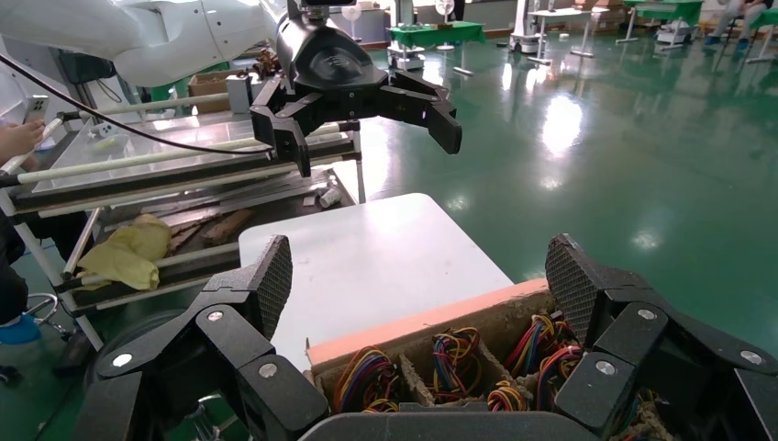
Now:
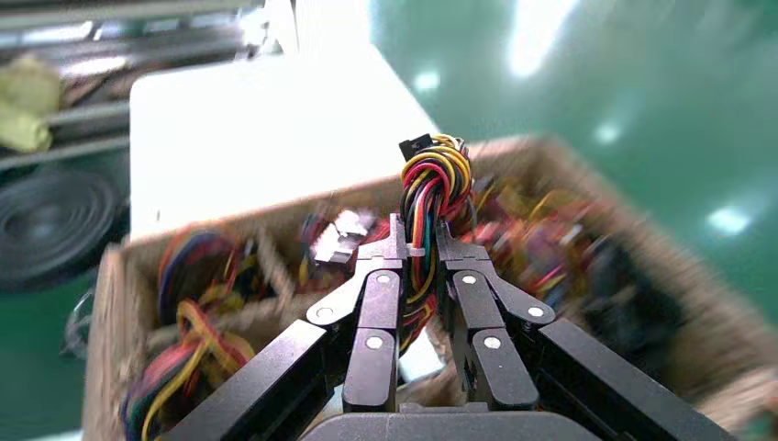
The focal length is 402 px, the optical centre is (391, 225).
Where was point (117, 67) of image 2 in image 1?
[210, 217]
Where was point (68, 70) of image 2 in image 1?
[172, 222]
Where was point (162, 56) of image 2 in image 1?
[245, 205]
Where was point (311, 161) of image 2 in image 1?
[392, 291]
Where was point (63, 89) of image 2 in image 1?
[170, 238]
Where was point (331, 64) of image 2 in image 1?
[397, 208]
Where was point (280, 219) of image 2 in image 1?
[414, 343]
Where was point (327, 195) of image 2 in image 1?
[446, 324]
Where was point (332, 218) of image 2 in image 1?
[451, 341]
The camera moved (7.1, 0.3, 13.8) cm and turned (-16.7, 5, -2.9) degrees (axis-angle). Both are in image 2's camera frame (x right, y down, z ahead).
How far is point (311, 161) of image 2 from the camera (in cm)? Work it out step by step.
Same point in image 1: (392, 291)
Lens distortion: small
With the camera's turn undone = (392, 291) rotated by (16.7, -5, 2.9) degrees = (356, 172)
Parallax in x = 356 − 311 = 45 px
Pixels from centre = 356 − 391 = -35 px
Depth = (focal length × move right − pixels from centre × move ahead) ÷ parallax = (402 × 7.1 − (-35) × 13.8) ÷ 45 = (2854.2 − (-483)) ÷ 45 = 3337.2 ÷ 45 = 74.2 cm
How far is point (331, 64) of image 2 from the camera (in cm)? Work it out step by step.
Same point in image 1: (397, 208)
Lens distortion: small
With the camera's turn undone = (397, 208) rotated by (16.7, -5, 2.9) degrees = (365, 85)
Parallax in x = 365 − 331 = 34 px
Pixels from centre = 365 − 391 = -26 px
Depth = (focal length × move right − pixels from centre × move ahead) ÷ parallax = (402 × 7.1 − (-26) × 13.8) ÷ 34 = (2854.2 − (-358.8)) ÷ 34 = 3213 ÷ 34 = 94.5 cm
